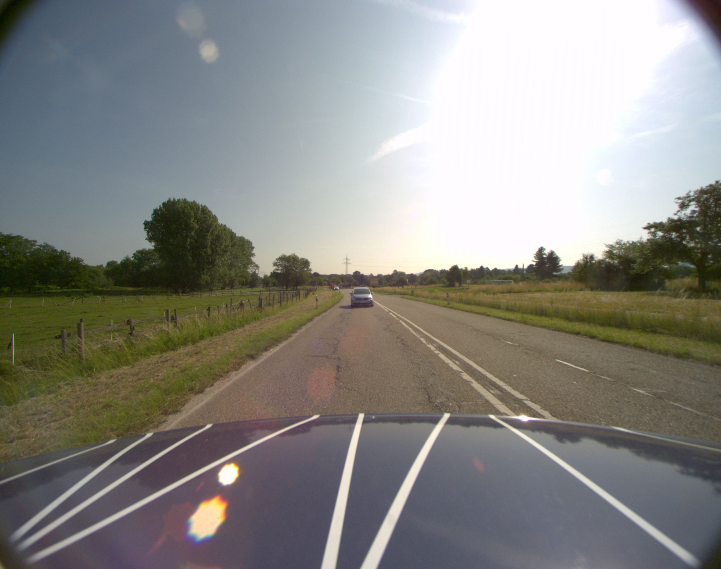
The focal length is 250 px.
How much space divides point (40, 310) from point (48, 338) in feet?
103

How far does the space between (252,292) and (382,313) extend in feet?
223

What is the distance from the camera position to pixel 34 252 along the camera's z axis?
66.4 meters

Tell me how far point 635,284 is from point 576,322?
95.3 ft

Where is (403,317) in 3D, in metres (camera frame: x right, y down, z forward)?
(2.19, 1.59, 13.46)

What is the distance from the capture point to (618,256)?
92.2 ft

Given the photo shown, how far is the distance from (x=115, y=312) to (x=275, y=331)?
35753 mm

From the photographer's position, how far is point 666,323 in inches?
283

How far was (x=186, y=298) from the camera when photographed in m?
59.6

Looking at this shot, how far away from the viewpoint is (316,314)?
14368mm

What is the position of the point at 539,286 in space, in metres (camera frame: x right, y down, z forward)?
(19.54, -0.06, 27.91)

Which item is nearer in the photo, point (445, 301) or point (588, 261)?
point (445, 301)

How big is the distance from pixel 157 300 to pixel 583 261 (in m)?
73.8

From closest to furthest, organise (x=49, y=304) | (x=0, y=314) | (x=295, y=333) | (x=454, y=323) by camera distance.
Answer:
(x=295, y=333) < (x=454, y=323) < (x=0, y=314) < (x=49, y=304)

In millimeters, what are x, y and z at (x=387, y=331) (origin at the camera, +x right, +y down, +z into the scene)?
(942, 1634, 9438)

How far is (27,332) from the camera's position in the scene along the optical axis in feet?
56.5

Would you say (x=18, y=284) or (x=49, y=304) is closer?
(x=49, y=304)

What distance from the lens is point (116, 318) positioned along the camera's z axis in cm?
2549

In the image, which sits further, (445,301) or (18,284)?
(18,284)

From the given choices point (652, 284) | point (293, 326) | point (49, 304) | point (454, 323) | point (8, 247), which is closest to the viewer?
point (293, 326)

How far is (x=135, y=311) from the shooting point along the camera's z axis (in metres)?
33.1

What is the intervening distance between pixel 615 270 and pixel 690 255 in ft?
26.4

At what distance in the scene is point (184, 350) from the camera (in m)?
9.16
